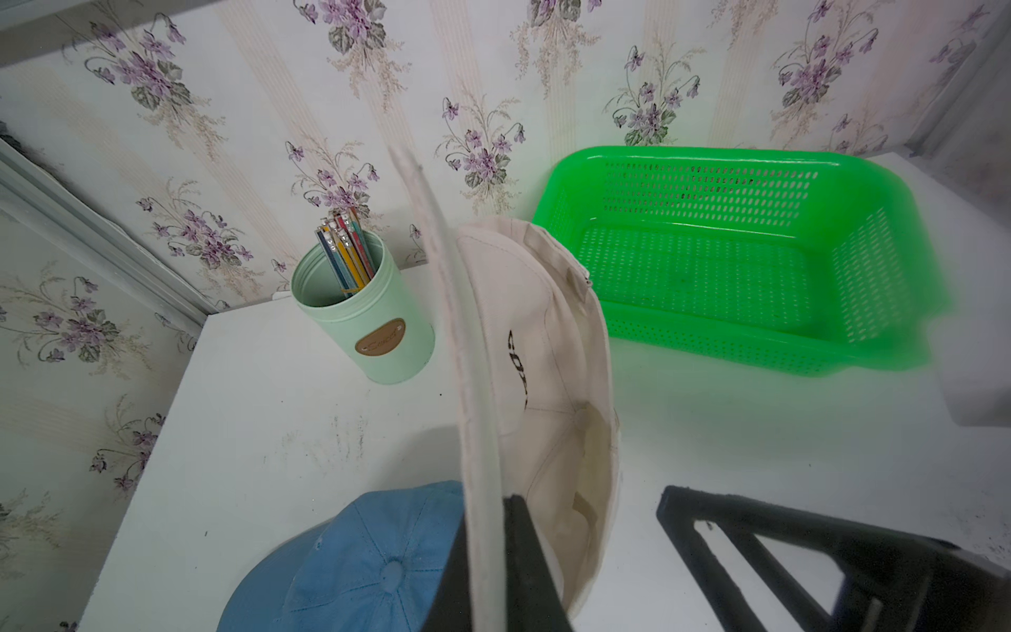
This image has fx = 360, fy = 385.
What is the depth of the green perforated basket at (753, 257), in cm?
43.3
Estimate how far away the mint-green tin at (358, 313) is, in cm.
36.0
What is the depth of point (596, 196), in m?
0.526
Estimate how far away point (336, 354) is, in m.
0.502
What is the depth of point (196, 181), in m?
0.477
